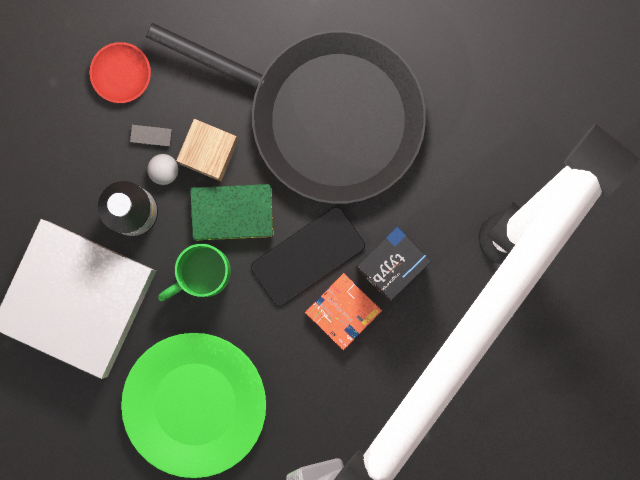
**Question:** How long would the sponge @ (231, 212) be if I held it up to a ruler?
(1) 0.03 m (2) 0.11 m (3) 0.21 m (4) 0.06 m
**Answer:** (2)

**Question:** The sponge @ (231, 212): how wide?
(1) 0.07 m (2) 0.03 m (3) 0.05 m (4) 0.11 m
**Answer:** (1)

**Question:** Before I pick it up, is the cube @ (207, 150) wider than 0.034 m?
(1) No (2) Yes
**Answer:** (2)

**Question:** Judging by the image, how wide do you think the ball is?
(1) 0.06 m (2) 0.04 m
**Answer:** (2)

**Question:** The sponge @ (231, 212) is how far from the cube @ (207, 150)?
(1) 0.05 m (2) 0.17 m (3) 0.09 m
**Answer:** (3)

